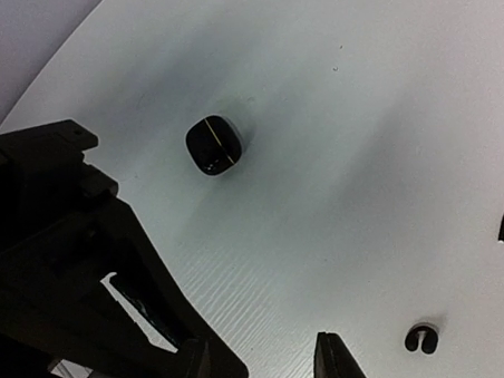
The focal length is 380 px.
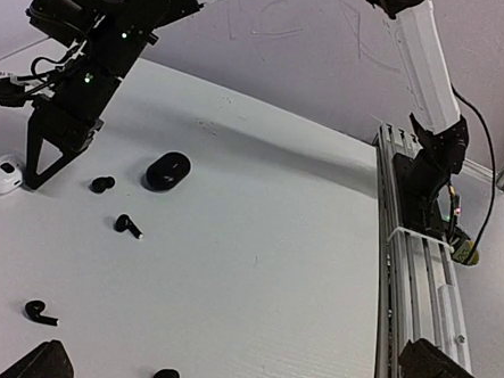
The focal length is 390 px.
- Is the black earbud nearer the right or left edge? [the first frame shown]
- Right
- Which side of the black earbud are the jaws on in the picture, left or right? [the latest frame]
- Right
